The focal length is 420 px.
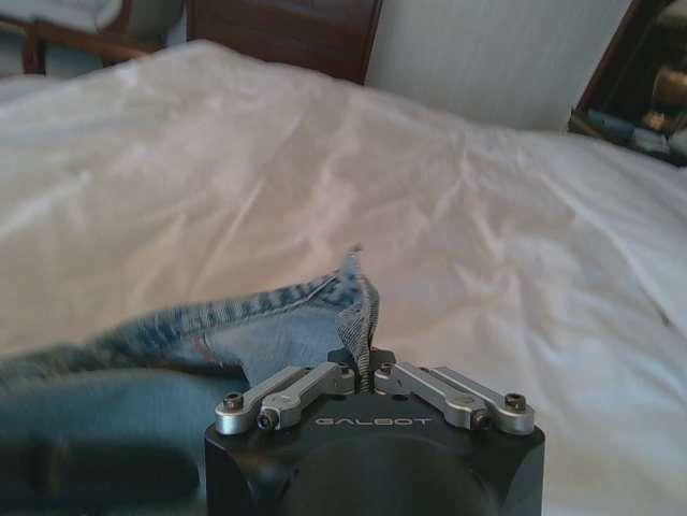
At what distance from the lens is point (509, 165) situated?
1.040m

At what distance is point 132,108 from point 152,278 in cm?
49.1

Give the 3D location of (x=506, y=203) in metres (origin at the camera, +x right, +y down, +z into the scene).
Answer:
(0.323, -0.110, 0.801)

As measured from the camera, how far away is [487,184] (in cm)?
87.3

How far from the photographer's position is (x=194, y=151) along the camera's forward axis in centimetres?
66.6

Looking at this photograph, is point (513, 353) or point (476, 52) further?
point (476, 52)

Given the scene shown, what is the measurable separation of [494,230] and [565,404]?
0.334 meters

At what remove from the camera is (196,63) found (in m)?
1.062

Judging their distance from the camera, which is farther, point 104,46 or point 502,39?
point 502,39

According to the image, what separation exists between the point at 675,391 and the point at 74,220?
0.678 metres

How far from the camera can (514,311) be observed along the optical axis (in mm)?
511

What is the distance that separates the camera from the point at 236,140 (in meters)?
0.723

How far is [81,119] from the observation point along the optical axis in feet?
2.234

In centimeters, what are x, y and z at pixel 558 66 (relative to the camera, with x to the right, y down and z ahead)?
(151.4, -133.9, 283.9)

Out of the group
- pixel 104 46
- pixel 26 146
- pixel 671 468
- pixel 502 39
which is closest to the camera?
pixel 671 468

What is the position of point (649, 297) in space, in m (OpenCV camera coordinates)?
(0.435, 0.050, 0.577)

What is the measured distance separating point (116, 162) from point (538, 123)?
124.75 inches

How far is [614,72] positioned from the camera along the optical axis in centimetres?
274.2

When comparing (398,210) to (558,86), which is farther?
(558,86)

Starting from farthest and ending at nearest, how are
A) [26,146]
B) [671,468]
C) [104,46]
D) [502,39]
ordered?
[502,39], [104,46], [26,146], [671,468]

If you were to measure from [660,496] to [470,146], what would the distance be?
894 mm

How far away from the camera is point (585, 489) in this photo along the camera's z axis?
342mm

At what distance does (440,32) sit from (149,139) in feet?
8.809
